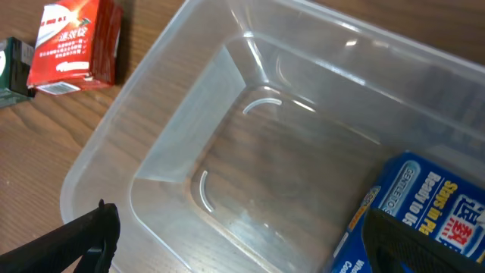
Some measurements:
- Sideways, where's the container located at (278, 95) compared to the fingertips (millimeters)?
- Right 29 mm
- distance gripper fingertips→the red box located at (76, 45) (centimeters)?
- 20.2 cm
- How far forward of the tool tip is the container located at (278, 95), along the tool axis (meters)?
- 0.115 m
